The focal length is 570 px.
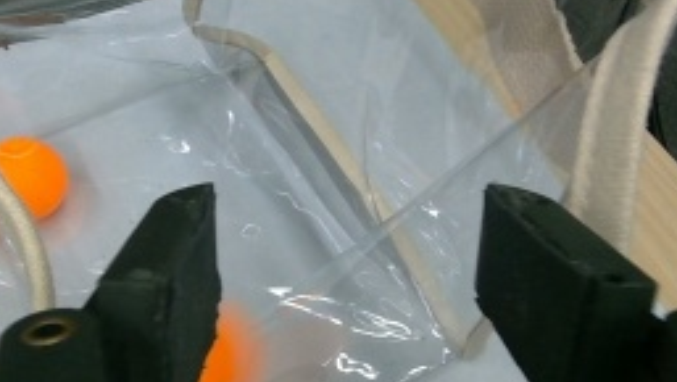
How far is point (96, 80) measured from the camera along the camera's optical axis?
31.6 centimetres

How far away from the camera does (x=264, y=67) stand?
0.335 meters

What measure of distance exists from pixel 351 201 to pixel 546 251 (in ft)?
0.754

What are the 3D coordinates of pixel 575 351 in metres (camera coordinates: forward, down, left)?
(0.073, 0.020, -0.029)

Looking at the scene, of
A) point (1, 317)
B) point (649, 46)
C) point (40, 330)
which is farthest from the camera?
point (1, 317)

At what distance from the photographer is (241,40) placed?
0.320 metres

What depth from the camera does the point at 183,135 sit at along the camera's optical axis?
1.024 ft

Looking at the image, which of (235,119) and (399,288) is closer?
(399,288)

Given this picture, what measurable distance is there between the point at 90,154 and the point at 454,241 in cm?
19.8

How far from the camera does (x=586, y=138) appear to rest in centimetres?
10.5

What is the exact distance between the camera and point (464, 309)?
0.931 feet

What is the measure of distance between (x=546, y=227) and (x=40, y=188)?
248mm

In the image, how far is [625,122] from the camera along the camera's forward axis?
3.96 inches

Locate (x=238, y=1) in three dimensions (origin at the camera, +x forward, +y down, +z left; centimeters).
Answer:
(36.1, -12.1, 6.4)

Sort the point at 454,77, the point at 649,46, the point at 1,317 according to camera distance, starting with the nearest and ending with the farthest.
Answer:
the point at 649,46, the point at 1,317, the point at 454,77

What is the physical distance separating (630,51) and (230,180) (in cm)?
22.8

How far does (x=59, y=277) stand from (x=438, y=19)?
28.0cm

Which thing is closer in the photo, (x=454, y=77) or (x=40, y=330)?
(x=40, y=330)

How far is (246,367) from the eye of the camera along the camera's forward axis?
260mm

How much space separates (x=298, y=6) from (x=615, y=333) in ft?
1.092

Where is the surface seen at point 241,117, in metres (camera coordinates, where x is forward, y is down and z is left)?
(0.323, -0.042, 0.056)

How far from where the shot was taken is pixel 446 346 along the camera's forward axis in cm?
27.9
